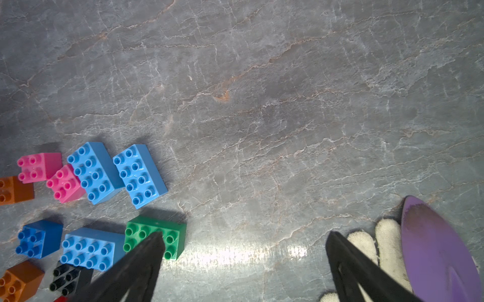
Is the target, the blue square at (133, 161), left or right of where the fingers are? Left.
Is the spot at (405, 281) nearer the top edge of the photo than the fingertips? No.
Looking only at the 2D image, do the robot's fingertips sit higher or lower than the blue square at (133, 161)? Lower.
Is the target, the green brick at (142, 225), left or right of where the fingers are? Left.
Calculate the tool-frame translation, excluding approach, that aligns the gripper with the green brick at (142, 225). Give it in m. Left by 0.117 m; down by 0.074 m.
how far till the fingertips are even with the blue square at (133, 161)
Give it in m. 0.106 m.
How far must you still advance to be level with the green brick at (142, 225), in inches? 2.8 in.
